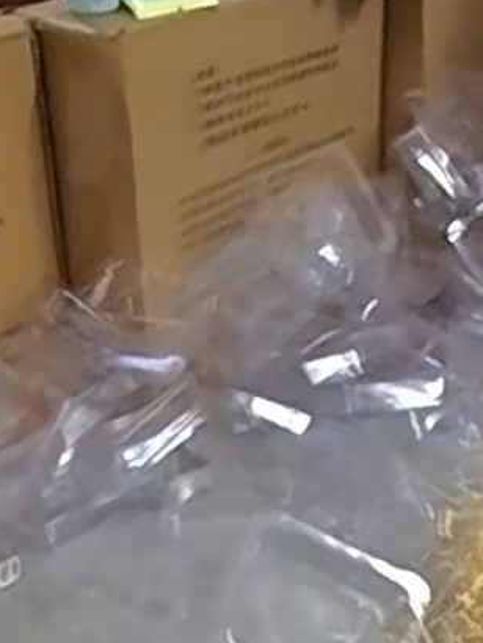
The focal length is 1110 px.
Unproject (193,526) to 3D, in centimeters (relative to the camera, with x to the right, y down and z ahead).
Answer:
(-2.9, 11.9, 66.5)

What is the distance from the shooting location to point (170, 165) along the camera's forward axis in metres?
0.71

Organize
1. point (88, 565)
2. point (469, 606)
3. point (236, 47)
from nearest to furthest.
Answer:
point (469, 606)
point (88, 565)
point (236, 47)

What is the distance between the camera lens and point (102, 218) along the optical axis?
0.71m

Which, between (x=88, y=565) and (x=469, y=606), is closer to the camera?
(x=469, y=606)

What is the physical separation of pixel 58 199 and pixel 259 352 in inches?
6.35

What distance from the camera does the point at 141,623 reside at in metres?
0.58

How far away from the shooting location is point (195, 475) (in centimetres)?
72.4

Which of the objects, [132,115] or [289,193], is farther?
[289,193]

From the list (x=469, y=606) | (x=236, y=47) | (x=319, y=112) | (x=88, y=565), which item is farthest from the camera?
(x=319, y=112)

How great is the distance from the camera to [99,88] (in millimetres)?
668

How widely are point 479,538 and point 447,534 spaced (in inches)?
0.65

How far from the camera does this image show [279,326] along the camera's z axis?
715 millimetres

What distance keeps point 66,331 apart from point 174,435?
0.10m

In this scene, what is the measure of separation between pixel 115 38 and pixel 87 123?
2.19 inches

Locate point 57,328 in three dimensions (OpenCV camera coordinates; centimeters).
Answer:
(-11.3, 0.4, 67.8)

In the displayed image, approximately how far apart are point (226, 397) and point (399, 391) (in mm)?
111

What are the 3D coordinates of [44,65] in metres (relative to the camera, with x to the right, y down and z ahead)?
(-0.123, -0.160, 0.683)

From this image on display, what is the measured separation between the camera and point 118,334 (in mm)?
685

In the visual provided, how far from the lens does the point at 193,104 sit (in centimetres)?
71.5

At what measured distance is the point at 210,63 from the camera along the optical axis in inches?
28.09

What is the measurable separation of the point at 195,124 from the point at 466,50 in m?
0.28
